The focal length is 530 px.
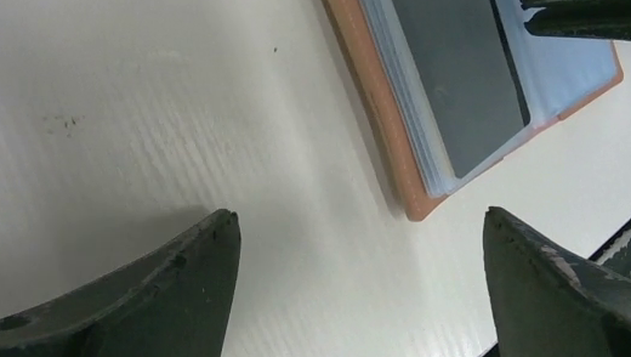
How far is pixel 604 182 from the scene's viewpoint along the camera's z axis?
0.258m

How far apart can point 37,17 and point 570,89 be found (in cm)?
20.5

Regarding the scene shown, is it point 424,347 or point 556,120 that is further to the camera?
point 556,120

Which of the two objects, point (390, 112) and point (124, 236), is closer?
point (124, 236)

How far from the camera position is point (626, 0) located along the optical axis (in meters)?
0.177

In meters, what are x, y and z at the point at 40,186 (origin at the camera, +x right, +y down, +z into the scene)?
(-0.067, 0.002, 0.135)

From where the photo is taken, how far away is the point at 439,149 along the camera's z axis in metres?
0.183

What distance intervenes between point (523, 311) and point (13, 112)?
126 millimetres

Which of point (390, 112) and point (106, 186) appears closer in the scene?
point (106, 186)

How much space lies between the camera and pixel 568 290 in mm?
84

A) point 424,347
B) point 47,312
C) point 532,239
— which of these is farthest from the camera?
point 424,347

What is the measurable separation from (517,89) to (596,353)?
149mm

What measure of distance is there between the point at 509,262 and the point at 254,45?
9.7cm

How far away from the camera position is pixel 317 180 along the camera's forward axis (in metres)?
0.173

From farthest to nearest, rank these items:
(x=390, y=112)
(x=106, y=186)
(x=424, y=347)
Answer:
(x=424, y=347)
(x=390, y=112)
(x=106, y=186)

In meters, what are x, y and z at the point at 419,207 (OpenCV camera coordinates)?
(0.037, 0.010, 0.184)

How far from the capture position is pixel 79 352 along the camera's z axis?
7.1 cm

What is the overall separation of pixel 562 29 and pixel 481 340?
0.129 m

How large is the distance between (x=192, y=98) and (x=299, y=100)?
3.4cm

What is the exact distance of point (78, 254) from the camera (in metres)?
0.140

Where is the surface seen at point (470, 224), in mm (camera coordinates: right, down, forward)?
(63, 18, 210)

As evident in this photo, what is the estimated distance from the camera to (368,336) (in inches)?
7.33

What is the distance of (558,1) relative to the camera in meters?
0.180
